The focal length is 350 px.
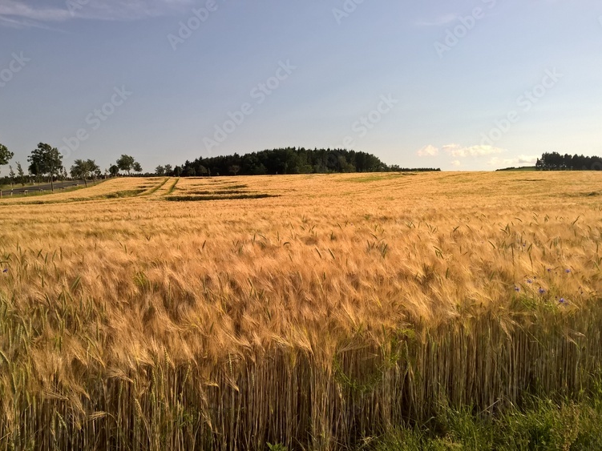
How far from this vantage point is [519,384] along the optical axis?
8.89 feet

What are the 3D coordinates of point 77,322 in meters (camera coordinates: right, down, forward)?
(-1.65, 0.72, 2.57)

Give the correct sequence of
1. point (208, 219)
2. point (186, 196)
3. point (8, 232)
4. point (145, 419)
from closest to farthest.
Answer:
point (145, 419), point (8, 232), point (208, 219), point (186, 196)

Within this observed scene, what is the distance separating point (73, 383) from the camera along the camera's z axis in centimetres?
183

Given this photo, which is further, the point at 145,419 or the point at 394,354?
the point at 394,354

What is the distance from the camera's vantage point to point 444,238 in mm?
6132

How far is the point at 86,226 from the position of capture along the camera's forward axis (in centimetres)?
1086

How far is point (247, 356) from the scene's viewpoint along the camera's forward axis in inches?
84.8

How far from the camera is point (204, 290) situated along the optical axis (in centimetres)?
306

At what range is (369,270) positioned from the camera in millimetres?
3650

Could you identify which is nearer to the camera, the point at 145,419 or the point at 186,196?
the point at 145,419

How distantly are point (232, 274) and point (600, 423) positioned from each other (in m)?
2.93

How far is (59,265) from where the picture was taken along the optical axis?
3.99 metres

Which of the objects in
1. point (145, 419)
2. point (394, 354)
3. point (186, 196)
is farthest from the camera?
point (186, 196)

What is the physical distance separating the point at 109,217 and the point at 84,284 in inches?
512

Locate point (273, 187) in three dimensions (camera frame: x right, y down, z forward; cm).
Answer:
(-306, -429, 3927)

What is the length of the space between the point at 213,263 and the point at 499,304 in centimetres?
285

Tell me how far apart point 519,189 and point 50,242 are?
110 ft

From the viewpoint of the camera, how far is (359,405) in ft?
7.55

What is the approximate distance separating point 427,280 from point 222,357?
7.29ft

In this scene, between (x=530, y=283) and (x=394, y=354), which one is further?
(x=530, y=283)

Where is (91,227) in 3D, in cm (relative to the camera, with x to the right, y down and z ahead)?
(-639, 5, 1064)

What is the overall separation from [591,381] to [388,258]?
6.99ft
